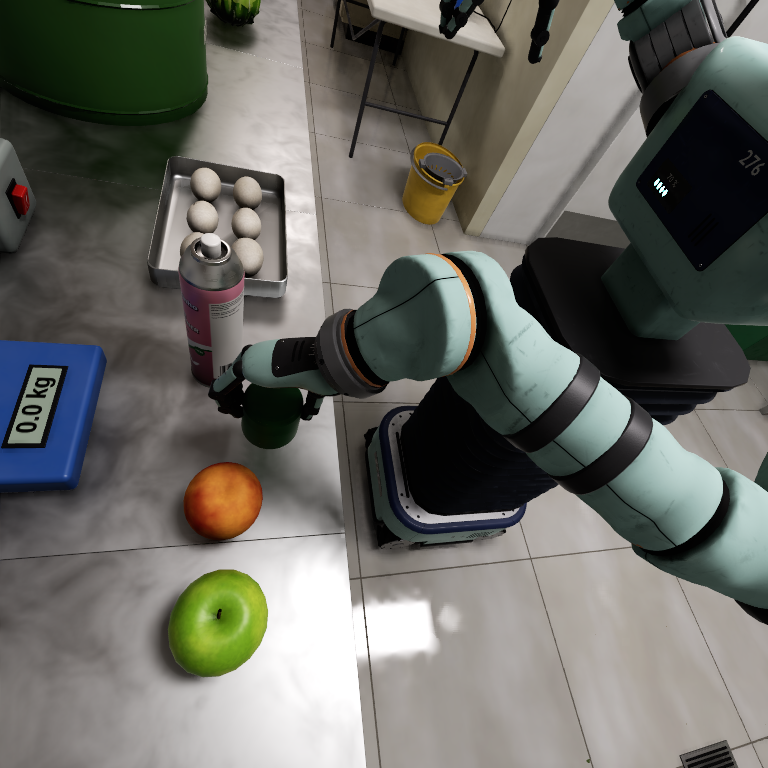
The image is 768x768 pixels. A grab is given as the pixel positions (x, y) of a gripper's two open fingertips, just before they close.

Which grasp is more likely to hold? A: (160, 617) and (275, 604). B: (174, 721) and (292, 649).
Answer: A

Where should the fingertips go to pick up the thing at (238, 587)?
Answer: [[157, 651], [274, 593]]

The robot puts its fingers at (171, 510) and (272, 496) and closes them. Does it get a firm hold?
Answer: Yes

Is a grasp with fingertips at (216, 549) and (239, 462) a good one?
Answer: Yes

